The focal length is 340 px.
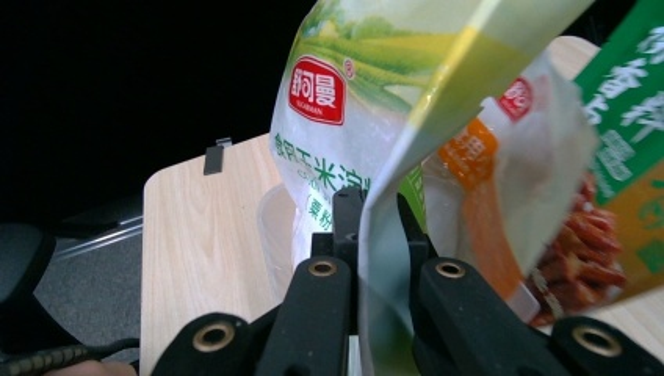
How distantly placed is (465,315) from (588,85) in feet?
0.82

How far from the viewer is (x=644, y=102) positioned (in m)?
0.19

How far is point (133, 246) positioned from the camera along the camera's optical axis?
1150mm

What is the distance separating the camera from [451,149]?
23.1cm

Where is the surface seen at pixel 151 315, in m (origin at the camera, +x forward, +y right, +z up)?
(0.302, -0.161, -0.114)

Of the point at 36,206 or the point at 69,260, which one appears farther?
the point at 69,260

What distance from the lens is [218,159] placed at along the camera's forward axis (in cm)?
41.1

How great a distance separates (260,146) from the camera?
41.7 centimetres

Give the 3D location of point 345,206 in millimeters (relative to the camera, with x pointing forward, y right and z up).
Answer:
(94, 4, -5)

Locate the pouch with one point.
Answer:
[368,132]

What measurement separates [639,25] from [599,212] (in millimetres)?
122

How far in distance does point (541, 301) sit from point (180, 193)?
14.04 inches

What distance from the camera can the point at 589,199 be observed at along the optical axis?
20.3 cm

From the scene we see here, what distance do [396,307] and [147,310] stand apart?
30.2 cm

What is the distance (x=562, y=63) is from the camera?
43.8cm

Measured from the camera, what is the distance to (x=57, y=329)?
1.348ft

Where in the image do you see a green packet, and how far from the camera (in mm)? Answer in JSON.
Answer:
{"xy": [627, 132], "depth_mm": 194}

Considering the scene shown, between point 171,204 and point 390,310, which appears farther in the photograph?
point 171,204

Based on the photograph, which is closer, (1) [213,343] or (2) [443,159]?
(1) [213,343]
